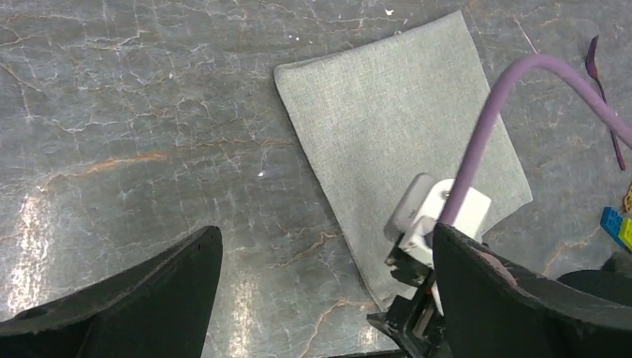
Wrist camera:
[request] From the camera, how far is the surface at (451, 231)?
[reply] 13.2 cm
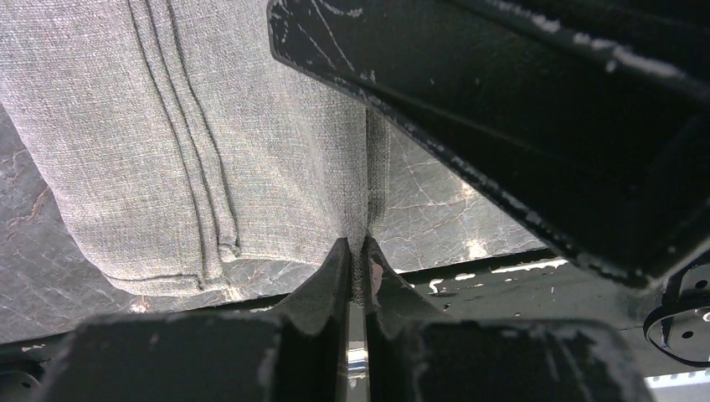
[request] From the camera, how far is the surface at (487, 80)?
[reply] 5.7 cm
